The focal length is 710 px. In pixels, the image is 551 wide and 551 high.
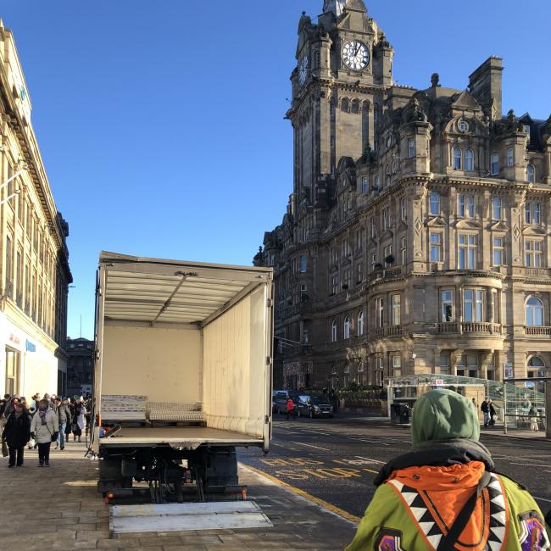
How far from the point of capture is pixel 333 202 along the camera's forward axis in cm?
7288

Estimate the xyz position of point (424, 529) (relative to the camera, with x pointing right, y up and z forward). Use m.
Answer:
(0.56, -0.96, 2.71)

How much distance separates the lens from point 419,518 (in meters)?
2.73

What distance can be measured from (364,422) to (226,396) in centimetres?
3128

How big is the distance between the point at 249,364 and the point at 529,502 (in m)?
9.57

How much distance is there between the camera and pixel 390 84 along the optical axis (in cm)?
7662

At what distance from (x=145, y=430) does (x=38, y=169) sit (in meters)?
29.9

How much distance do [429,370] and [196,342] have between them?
35926mm

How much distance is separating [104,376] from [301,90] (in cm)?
6493

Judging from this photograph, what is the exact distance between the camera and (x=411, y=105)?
54094 millimetres

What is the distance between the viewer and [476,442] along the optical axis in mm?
2928

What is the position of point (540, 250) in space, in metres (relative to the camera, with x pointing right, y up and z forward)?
(20.35, 1.92, 54.78)

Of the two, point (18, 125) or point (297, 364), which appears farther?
point (297, 364)

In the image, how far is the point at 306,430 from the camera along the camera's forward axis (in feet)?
115

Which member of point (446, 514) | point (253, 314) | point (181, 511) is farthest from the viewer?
point (253, 314)

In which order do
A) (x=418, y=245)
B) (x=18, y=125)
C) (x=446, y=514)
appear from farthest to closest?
(x=418, y=245) > (x=18, y=125) > (x=446, y=514)

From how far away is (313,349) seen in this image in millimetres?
72812

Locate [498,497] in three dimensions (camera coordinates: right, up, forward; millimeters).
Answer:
(883, -876, 2818)

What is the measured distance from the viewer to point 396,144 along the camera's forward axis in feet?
179

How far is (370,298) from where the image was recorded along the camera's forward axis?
5744 cm

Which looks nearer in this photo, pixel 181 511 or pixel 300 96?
pixel 181 511

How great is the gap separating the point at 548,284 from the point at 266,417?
4776 cm

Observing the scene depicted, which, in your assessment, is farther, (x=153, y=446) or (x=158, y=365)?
(x=158, y=365)
